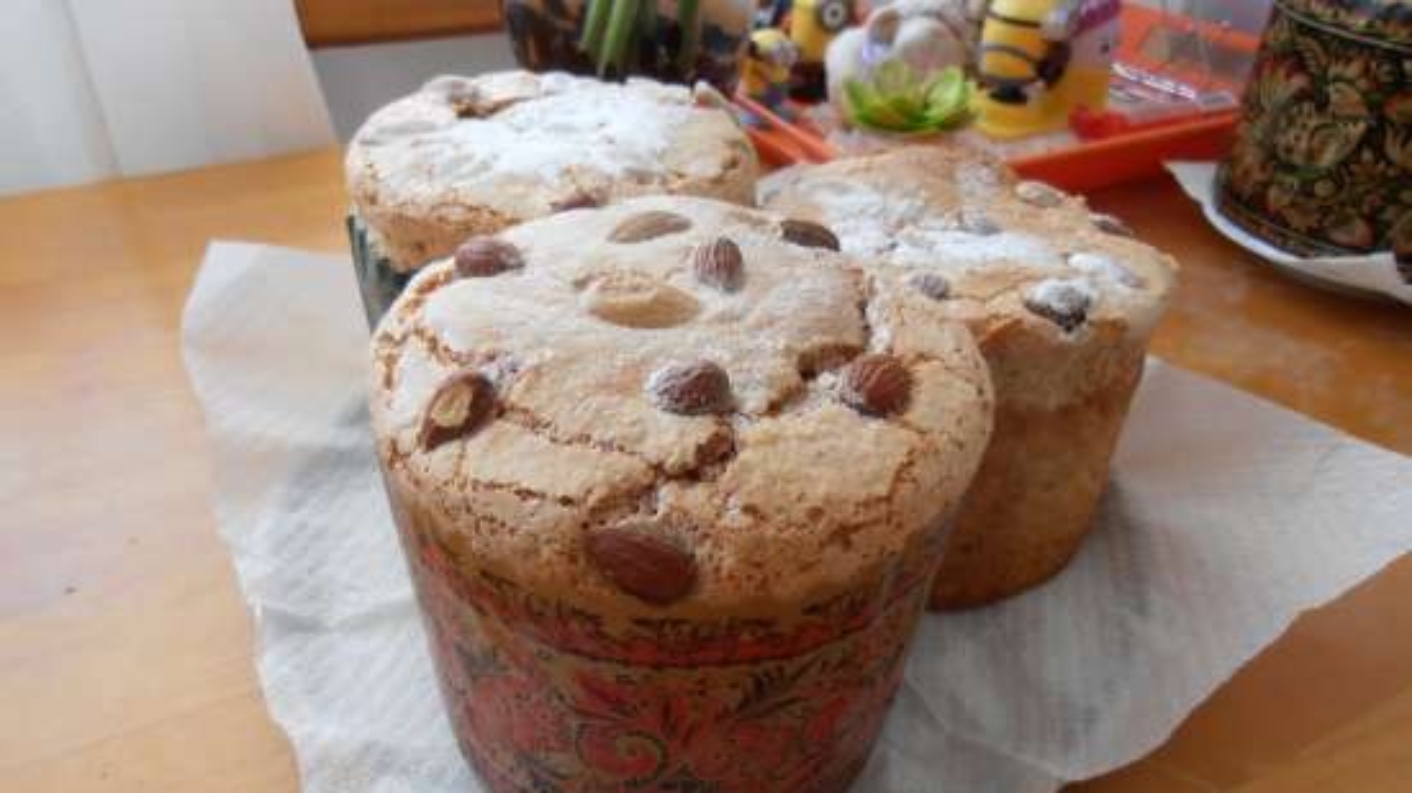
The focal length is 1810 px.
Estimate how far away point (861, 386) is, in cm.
47.2
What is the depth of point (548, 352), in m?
0.475
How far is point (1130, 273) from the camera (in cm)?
58.8
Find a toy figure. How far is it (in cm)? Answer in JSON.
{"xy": [768, 73], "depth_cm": 85.8}
